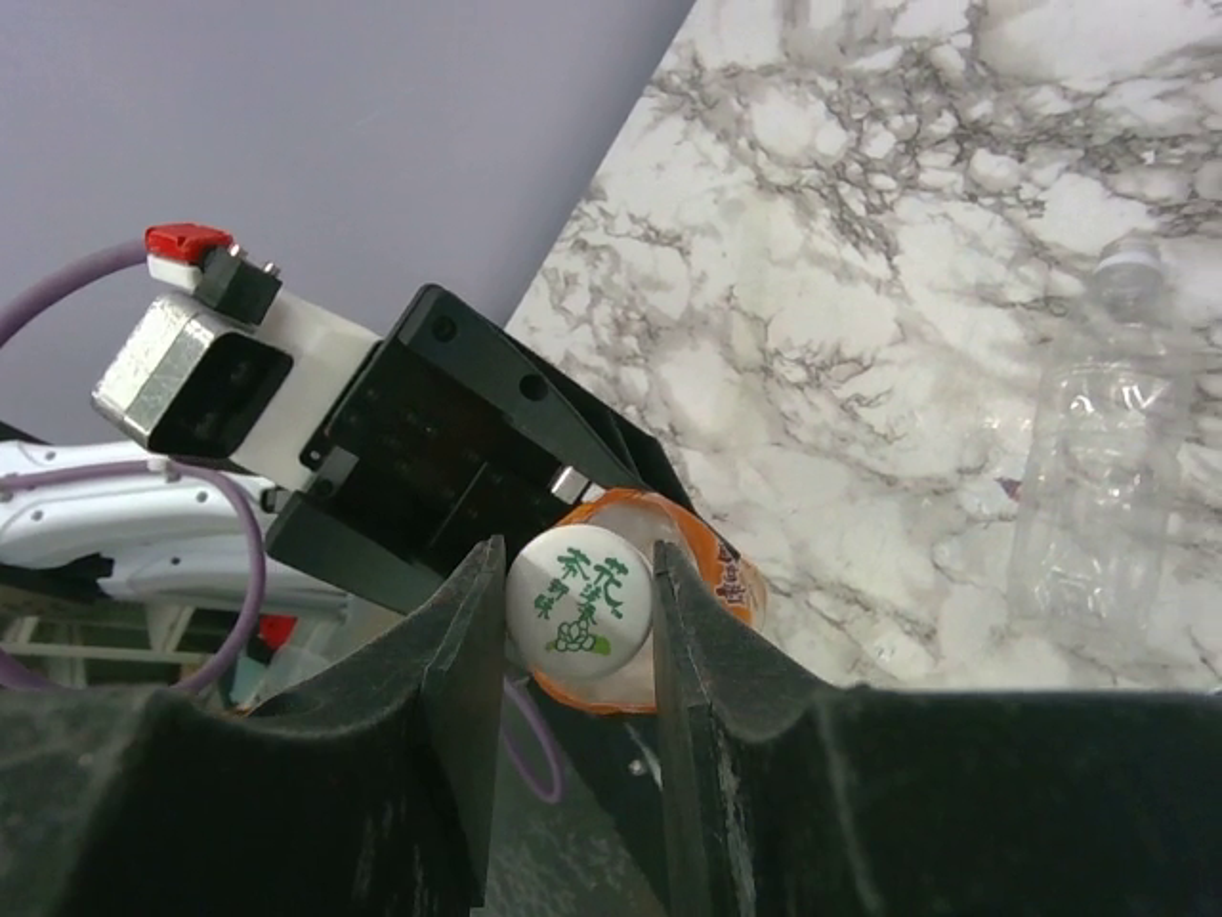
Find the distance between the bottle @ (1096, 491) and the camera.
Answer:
Estimated at 39.2 centimeters.
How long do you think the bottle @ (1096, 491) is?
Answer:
21.1 centimeters end to end.
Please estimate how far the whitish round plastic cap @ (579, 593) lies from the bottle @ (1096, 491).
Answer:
Close to 36.5 centimeters.
